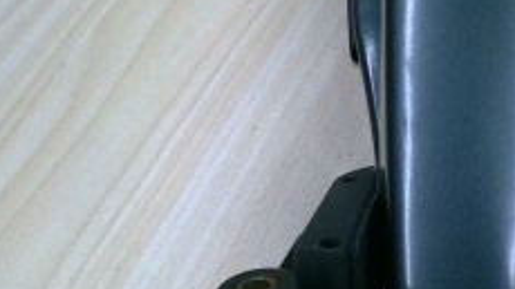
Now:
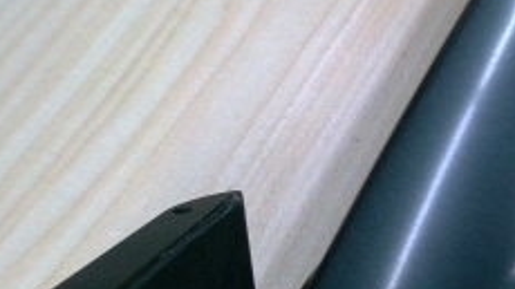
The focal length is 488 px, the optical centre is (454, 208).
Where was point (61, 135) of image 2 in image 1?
out of view
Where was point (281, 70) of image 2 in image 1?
[128, 154]
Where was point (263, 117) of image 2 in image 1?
[108, 203]
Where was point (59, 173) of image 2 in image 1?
out of view
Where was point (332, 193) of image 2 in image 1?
[178, 275]
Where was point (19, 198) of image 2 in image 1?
out of view
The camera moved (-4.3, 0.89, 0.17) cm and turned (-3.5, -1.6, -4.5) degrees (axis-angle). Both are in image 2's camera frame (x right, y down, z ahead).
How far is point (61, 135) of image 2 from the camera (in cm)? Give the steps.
Same point in image 1: out of view, so can't triangulate
Depth ~ 14.3 cm
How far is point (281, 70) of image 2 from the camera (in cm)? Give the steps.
Same point in image 1: (128, 154)
Lens distortion: small
With the camera's turn undone = (128, 154) rotated by (3.5, 1.6, 4.5) degrees = (150, 100)
Parallax in x = 150 - 281 = -131 px
Pixels from centre = 150 - 454 = -304 px
Depth = (focal length * move right - pixels from centre * move ahead) / parallax = (488 * (-4.3) - (-304) * 0.17) / (-131) = (-2098.4 - (-51.68)) / (-131) = -2046.72 / (-131) = 15.6 cm
